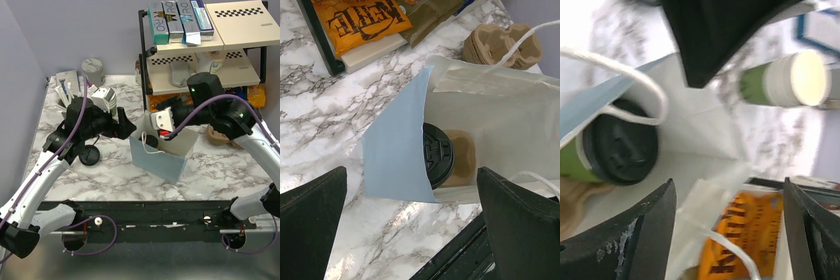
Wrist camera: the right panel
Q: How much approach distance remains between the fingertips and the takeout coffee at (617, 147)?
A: 11.2 centimeters
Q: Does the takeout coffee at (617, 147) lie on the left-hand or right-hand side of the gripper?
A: Left
